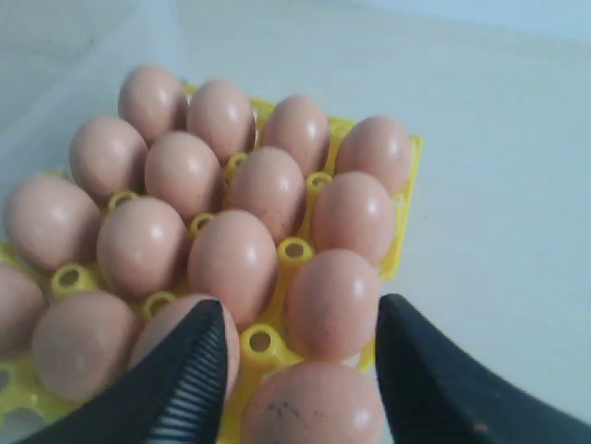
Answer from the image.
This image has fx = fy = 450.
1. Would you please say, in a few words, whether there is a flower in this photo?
No, there isn't one.
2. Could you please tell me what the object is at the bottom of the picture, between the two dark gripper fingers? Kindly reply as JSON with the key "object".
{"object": "egg"}
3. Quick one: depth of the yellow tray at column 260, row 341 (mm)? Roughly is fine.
roughly 197 millimeters
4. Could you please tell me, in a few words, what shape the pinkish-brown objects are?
Rounded ovals
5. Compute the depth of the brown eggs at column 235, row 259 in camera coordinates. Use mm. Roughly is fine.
roughly 193 millimeters
